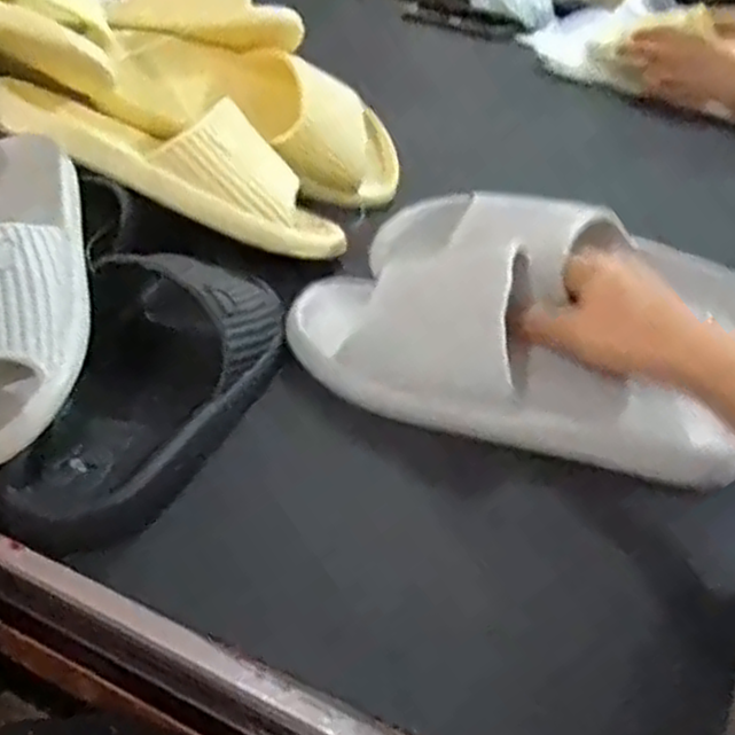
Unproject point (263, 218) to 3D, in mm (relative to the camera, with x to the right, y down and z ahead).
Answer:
(-75, -104, 623)

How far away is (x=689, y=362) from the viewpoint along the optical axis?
47.8cm

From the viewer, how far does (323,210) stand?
731 millimetres

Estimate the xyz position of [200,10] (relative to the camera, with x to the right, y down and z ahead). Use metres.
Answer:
(-0.133, -0.278, 0.707)

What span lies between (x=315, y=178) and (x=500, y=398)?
308 millimetres

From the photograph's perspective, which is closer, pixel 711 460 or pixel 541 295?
pixel 711 460

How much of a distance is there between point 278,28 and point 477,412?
394mm

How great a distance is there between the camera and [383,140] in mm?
797

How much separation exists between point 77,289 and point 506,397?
0.826 ft

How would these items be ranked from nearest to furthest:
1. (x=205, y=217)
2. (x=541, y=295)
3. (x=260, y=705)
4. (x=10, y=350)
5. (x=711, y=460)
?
(x=260, y=705) < (x=10, y=350) < (x=711, y=460) < (x=541, y=295) < (x=205, y=217)

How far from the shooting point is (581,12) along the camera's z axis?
1.444 meters

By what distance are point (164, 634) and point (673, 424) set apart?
0.318 meters

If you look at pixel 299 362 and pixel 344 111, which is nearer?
pixel 299 362

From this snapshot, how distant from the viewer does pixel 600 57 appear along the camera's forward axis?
122.0cm

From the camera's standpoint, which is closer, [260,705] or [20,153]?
[260,705]

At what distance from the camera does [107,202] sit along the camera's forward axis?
58.9cm

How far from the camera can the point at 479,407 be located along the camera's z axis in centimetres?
50.8

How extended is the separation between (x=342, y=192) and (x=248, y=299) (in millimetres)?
237

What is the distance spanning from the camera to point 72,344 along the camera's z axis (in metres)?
0.449

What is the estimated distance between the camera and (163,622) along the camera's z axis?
0.374 metres

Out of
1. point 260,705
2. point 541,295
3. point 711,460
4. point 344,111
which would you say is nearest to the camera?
point 260,705

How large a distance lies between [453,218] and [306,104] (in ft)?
0.576

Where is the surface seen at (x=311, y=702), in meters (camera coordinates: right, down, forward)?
(-0.024, 0.141, 0.347)
